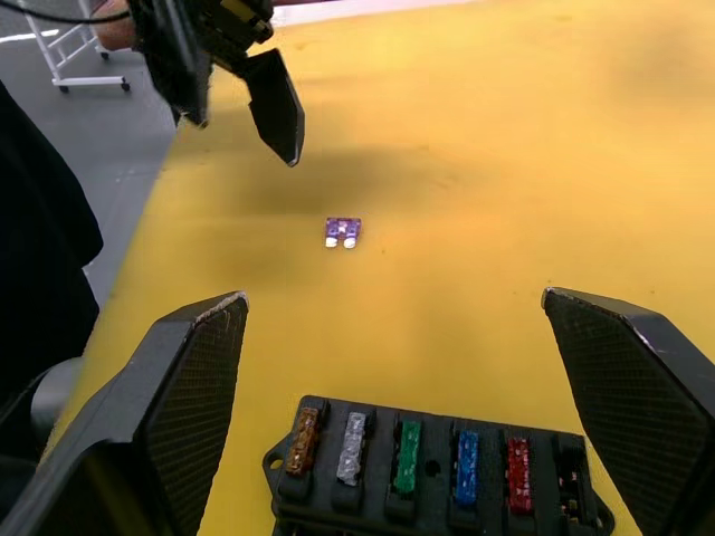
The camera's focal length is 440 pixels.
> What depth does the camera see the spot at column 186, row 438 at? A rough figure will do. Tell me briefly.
I'd say 68 mm.
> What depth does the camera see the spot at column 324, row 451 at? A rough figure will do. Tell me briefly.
Roughly 128 mm.
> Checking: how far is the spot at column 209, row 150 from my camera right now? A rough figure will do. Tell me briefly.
It's roughly 313 mm from the lens.
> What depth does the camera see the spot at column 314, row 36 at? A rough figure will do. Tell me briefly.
About 453 mm from the camera.
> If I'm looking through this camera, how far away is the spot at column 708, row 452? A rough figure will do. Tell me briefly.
The spot at column 708, row 452 sits about 58 mm away.
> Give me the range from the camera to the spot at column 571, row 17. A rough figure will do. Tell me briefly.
Its depth is about 468 mm.
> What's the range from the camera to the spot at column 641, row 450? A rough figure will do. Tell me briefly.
Estimated at 70 mm.
